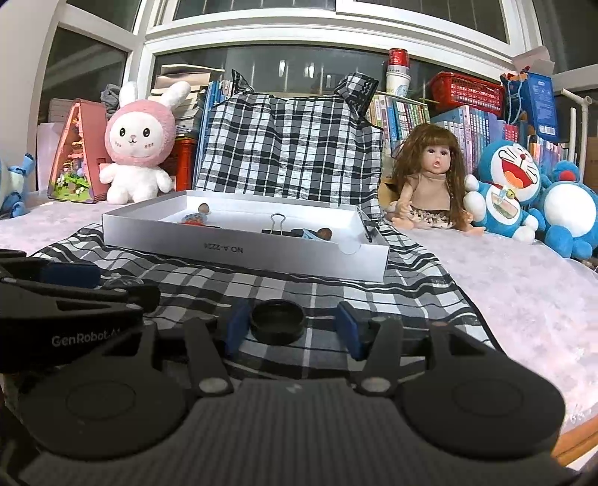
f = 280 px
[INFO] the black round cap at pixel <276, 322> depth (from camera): 15.8cm
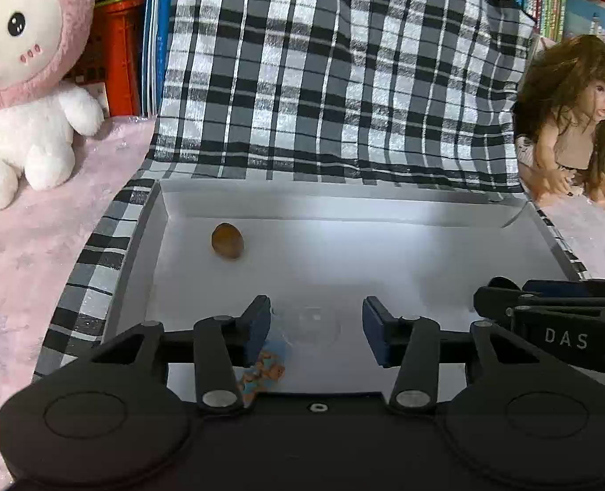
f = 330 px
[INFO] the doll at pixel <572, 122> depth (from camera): 29.1cm
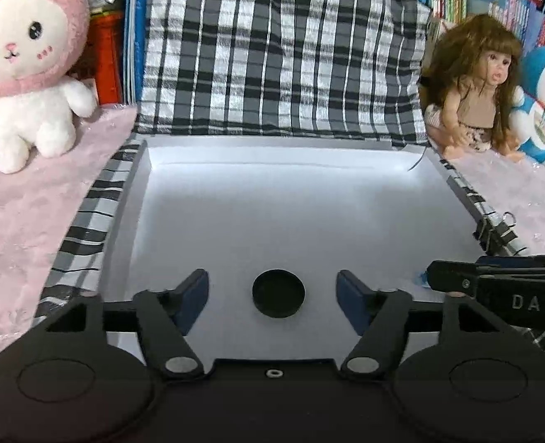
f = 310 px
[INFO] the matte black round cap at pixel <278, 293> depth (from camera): 19.9cm
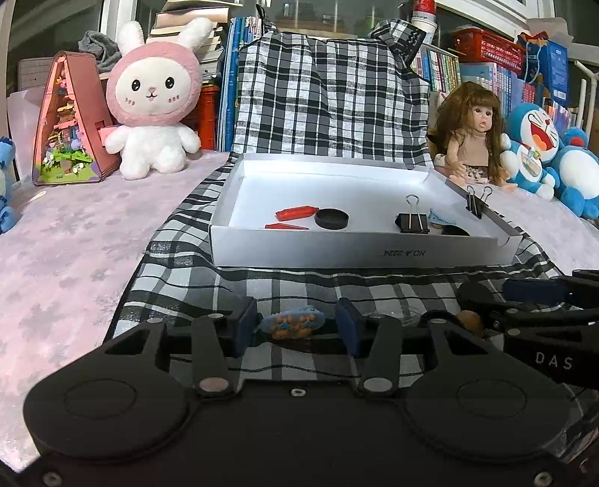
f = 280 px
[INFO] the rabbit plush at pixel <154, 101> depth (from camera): 35.8cm
